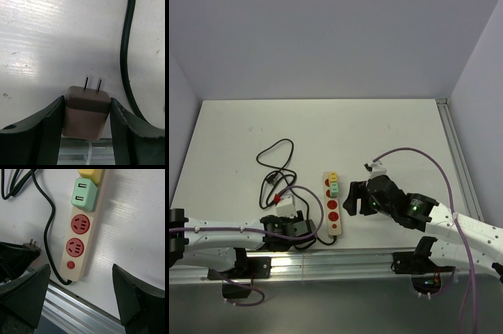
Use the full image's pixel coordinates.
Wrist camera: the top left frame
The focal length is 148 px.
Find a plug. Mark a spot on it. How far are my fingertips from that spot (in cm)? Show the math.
Where the fingertips would meet: pixel (87, 100), depth ~ 14.9 cm
Plug: pixel (85, 118), depth ~ 13.7 cm
Forward = object depth - fingertip depth = 13.7 - 14.9 = -1.2 cm
Right of the fingertips ~ -0.1 cm
Down from the fingertips ~ 1.5 cm
Total distance = sqrt(forward**2 + right**2 + down**2) = sqrt((-1.2)**2 + (-0.1)**2 + 1.5**2) = 1.9 cm
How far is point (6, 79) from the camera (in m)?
0.14
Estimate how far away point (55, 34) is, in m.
0.13
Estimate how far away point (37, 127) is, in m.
0.07
